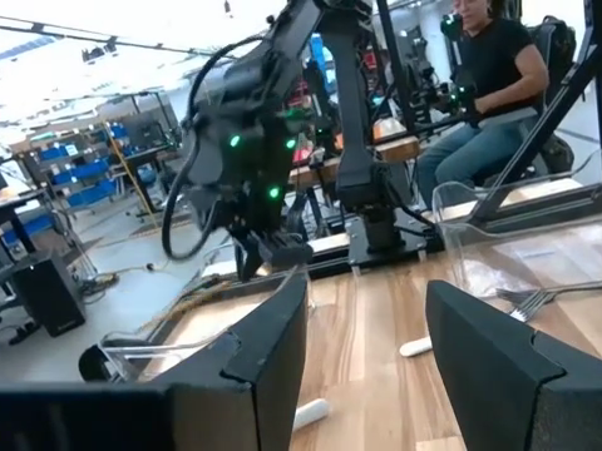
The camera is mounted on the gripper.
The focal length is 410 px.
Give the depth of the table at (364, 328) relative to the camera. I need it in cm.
About 50.4 cm.
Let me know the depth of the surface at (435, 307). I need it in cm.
About 9.5 cm.
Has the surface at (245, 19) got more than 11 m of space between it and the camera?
Nope.
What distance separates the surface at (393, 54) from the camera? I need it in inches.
About 64.9 in.
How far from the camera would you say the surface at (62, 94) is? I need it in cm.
About 478.3 cm.
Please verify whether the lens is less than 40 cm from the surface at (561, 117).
Nope.
